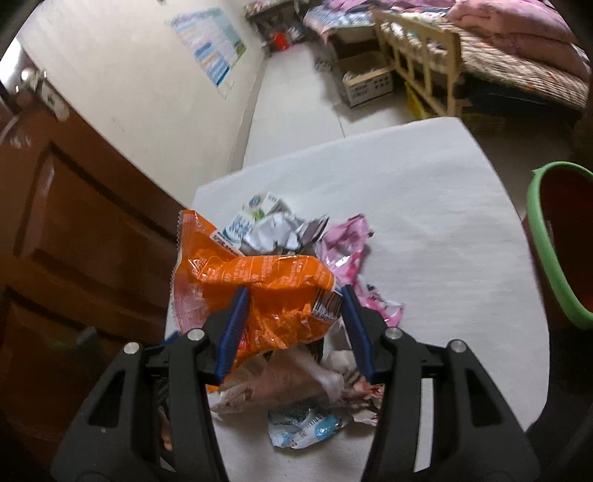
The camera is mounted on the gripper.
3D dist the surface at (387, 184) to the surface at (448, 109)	557 mm.
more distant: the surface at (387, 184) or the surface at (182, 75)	The surface at (182, 75).
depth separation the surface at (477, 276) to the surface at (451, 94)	267 mm.
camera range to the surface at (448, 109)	531 mm.
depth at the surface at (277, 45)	2263 mm.
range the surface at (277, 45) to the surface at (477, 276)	3302 mm.
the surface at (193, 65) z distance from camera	919 mm.
